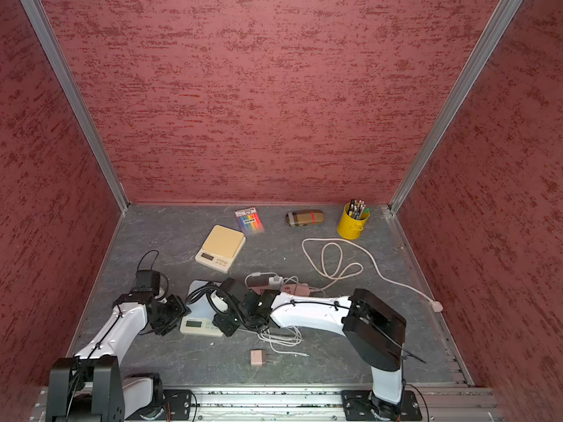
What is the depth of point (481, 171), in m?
0.813
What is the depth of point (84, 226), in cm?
97.3
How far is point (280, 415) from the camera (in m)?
0.741
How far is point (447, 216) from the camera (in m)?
0.953
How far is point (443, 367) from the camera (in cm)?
82.5
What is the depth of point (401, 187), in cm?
117.6
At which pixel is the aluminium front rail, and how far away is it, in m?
(215, 406), 0.767 m
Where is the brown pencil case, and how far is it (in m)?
(300, 217), 1.161 m
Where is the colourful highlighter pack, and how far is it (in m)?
(249, 222), 1.156 m
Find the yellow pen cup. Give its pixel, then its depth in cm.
(354, 216), 102.3 cm
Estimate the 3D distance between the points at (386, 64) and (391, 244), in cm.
63.1
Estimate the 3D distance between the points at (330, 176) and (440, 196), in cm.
38.8
